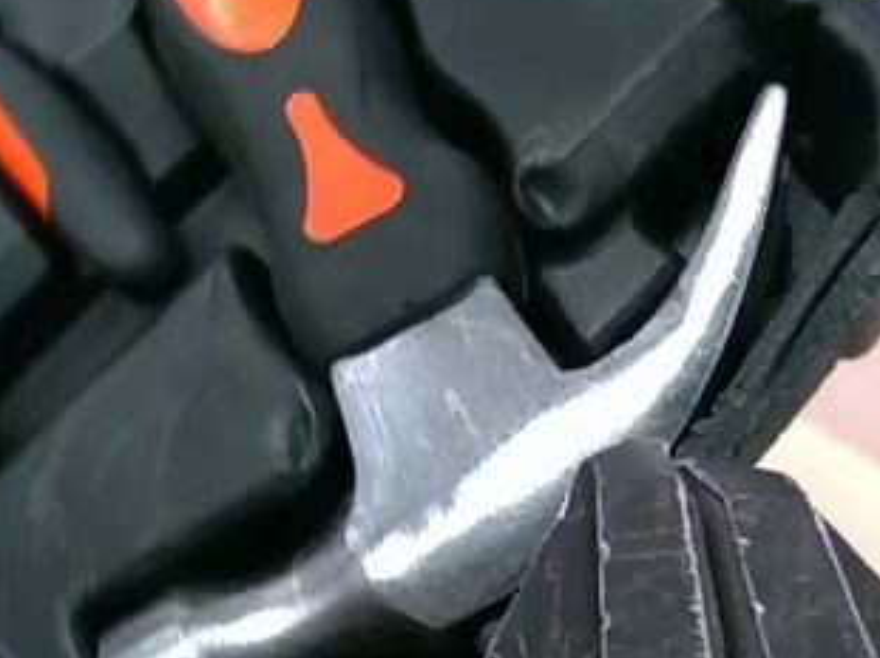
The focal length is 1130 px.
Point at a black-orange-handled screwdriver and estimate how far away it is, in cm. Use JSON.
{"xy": [387, 222], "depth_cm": 13.4}
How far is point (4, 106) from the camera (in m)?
0.142
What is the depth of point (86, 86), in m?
0.146
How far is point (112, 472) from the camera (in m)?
0.139
